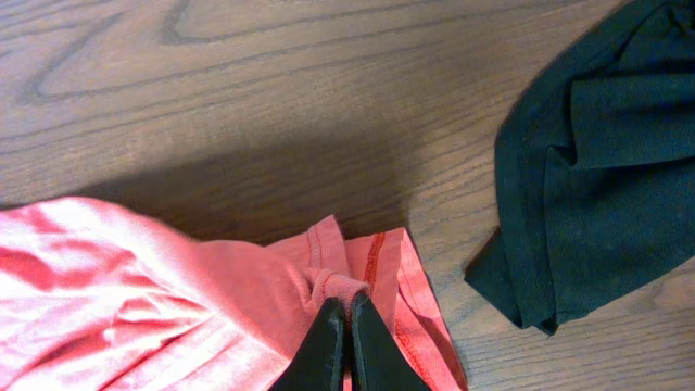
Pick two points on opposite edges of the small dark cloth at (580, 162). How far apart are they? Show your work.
Real size ~ 16.4 cm
Endpoints: (580, 40), (580, 316)
Size in the image = 316 - 40 = 276 px
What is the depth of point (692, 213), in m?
0.184
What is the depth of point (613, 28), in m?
0.210
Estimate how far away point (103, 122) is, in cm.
27.8
